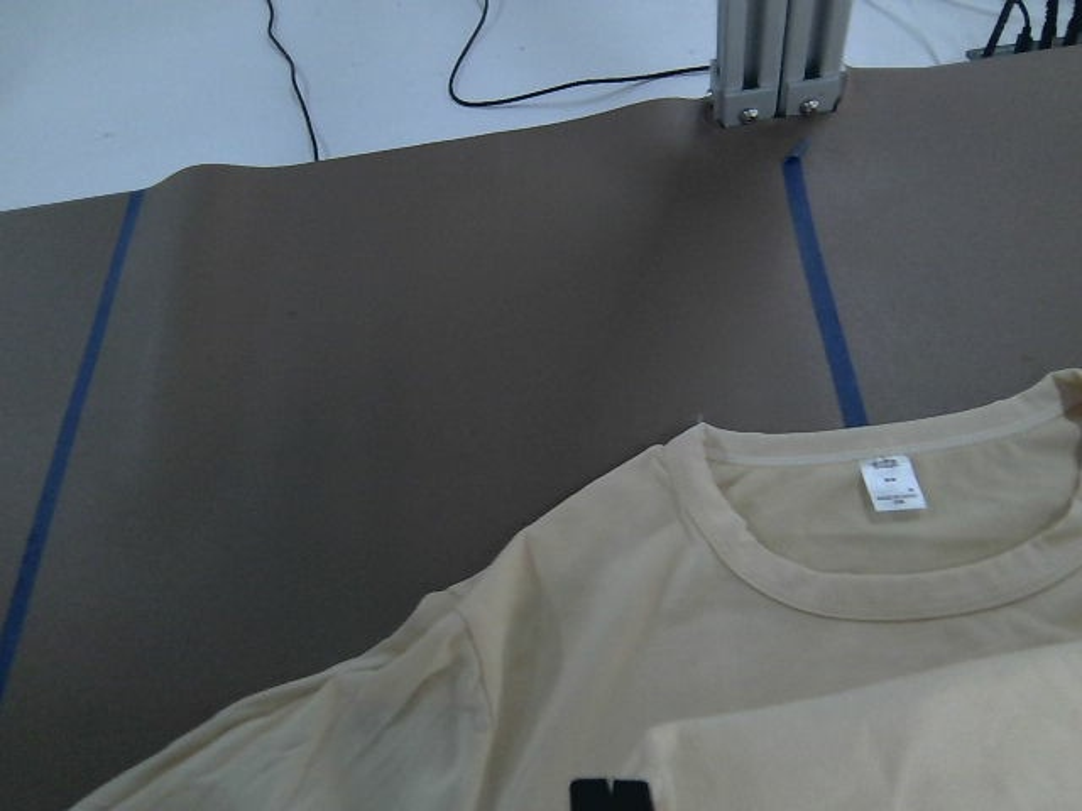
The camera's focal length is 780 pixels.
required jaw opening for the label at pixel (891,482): 2.0 cm
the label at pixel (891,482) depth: 32.8 cm
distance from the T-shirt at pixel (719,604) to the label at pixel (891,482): 9.0 cm
